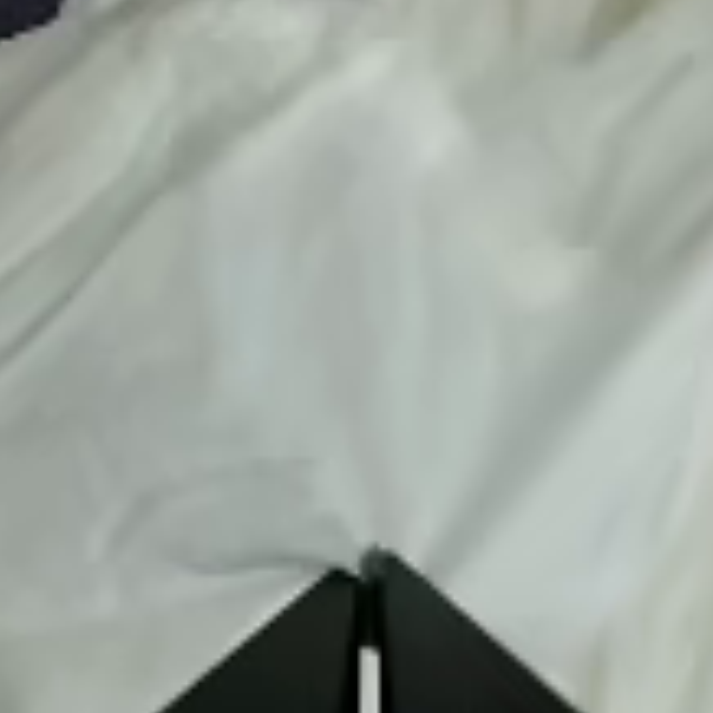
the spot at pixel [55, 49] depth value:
29.4 cm.
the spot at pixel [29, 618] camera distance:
31.0 cm.
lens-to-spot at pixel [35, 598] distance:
31.1 cm.
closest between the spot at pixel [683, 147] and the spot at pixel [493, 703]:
The spot at pixel [493, 703].
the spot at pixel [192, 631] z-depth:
32.1 cm.
